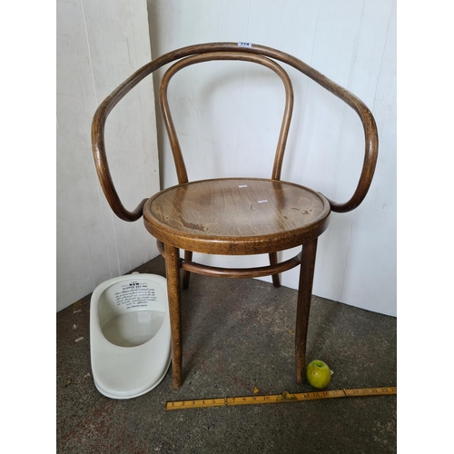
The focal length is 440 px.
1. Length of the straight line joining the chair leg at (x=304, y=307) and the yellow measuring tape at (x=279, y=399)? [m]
about 0.24 m
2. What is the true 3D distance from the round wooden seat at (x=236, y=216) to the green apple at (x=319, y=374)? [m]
about 0.46 m
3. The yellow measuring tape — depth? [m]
about 1.08 m
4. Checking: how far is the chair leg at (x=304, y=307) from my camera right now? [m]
about 1.05 m
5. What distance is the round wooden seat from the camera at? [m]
about 0.97 m
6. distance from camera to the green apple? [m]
about 1.10 m
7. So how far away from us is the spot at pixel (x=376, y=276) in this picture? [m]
about 1.39 m
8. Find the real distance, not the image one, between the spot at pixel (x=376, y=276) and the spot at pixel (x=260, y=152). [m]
about 0.53 m
